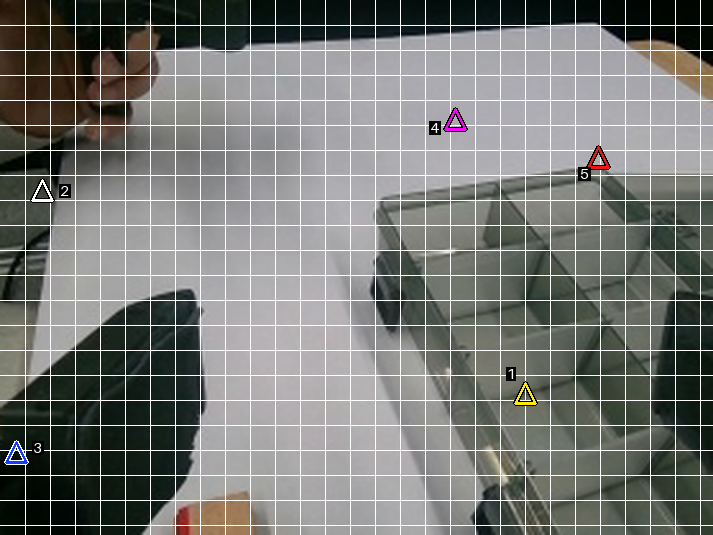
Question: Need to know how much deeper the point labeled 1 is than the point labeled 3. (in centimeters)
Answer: 17.6

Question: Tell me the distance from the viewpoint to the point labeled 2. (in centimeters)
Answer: 145.3

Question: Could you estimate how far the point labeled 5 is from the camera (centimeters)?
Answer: 38.2

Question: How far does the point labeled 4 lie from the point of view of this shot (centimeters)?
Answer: 41.4

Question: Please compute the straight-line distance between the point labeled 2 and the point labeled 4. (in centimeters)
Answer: 135.9

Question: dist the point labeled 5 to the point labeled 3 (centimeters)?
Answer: 39.5

